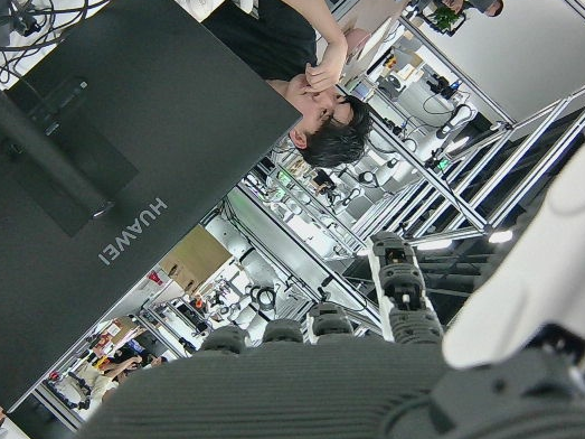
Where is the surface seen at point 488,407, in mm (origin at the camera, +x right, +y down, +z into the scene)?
(30, 29, 81)

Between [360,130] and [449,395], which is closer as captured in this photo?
[449,395]

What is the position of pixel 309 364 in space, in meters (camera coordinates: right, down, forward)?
(0.003, 0.030, 0.107)

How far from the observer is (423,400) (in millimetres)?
91

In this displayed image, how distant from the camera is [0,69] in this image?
30.45 inches

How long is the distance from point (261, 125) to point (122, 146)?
184 mm

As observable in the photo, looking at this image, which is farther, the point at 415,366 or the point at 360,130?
the point at 360,130

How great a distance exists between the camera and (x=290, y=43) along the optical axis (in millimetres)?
1421

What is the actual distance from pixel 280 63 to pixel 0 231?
3.125 ft

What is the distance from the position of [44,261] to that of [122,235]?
0.337 ft

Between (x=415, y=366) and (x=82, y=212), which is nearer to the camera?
(x=415, y=366)

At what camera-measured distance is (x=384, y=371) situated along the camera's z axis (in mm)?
102

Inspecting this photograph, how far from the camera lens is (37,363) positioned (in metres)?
0.638

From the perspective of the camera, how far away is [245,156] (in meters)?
0.678

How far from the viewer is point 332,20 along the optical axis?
1268mm

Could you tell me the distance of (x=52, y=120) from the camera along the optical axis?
27.09 inches

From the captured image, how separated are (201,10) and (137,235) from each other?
2.227 feet

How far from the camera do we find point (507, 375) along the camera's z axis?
0.082 metres

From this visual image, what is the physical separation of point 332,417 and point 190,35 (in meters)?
0.699

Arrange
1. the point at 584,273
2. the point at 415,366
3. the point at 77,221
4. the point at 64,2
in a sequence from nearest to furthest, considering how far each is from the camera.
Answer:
1. the point at 584,273
2. the point at 415,366
3. the point at 77,221
4. the point at 64,2

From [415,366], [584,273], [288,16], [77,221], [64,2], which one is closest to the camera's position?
[584,273]

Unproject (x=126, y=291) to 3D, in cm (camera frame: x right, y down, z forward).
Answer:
(-20.7, 9.0, 65.2)

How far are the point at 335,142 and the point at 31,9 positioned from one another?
0.860m
